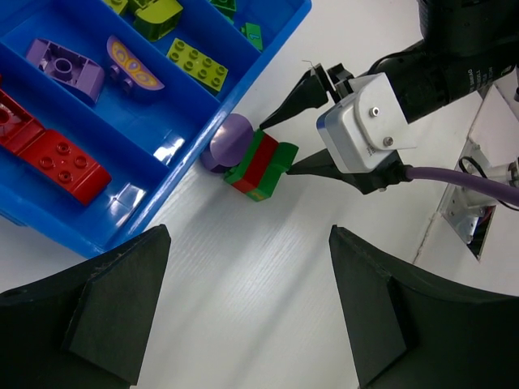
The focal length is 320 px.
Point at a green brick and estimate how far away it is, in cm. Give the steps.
Pixel: (206, 70)
Opposite edges: (170, 48), (223, 81)
Span in pixels = √((223 - 170)² + (81 - 48)²) = 62 px
Actual span ≈ 6.2 cm
Distance from the camera = focal length · actual span / span in pixels = 320 · 6.2 / 62 = 32.0 cm
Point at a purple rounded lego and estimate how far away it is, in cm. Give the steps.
Pixel: (225, 150)
Opposite edges: (212, 171), (246, 119)
Span in pixels = √((246 - 212)² + (171 - 119)²) = 62 px
Actual span ≈ 6.8 cm
Distance from the camera = focal length · actual span / span in pixels = 320 · 6.8 / 62 = 35.1 cm
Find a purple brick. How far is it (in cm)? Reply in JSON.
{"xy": [75, 70], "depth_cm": 28.1}
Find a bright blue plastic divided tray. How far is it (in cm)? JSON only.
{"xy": [105, 133], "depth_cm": 25.9}
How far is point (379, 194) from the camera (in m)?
0.468
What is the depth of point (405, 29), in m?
0.586
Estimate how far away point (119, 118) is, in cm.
30.5
